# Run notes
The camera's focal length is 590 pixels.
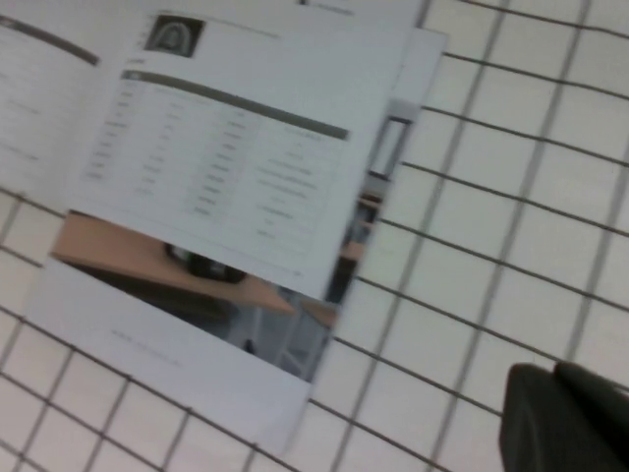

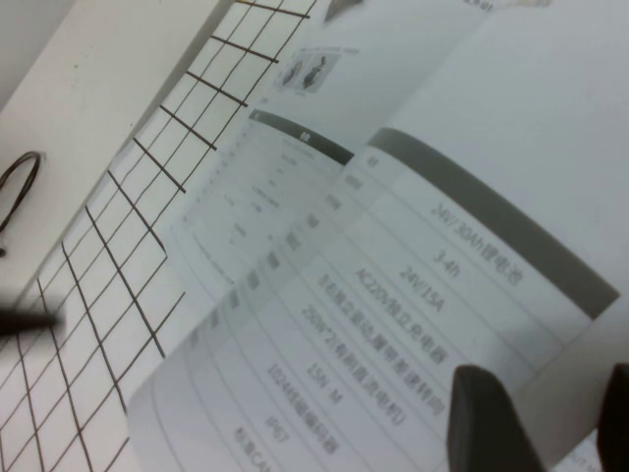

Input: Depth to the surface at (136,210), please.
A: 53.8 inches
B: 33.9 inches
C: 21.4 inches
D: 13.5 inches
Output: C
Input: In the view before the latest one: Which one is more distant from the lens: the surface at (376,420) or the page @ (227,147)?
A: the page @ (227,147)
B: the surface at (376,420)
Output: A
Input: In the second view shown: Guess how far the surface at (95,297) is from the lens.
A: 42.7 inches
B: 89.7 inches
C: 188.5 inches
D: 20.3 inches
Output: D
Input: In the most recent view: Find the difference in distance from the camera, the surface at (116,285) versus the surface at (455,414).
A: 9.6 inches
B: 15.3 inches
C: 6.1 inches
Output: B
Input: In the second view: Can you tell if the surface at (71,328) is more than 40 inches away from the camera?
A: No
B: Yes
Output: A
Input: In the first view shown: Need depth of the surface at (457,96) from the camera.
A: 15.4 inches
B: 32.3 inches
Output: A
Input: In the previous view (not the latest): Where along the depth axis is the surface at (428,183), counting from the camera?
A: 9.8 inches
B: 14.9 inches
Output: B
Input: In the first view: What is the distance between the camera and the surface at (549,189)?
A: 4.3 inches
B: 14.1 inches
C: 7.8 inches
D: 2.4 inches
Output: B
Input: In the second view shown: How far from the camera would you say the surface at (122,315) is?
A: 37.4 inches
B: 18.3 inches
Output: B
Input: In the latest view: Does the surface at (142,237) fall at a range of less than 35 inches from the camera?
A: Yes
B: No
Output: A
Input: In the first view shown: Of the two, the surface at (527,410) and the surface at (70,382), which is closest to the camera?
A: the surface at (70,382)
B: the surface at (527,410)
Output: B
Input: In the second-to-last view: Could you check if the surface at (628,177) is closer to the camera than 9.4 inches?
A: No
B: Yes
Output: A
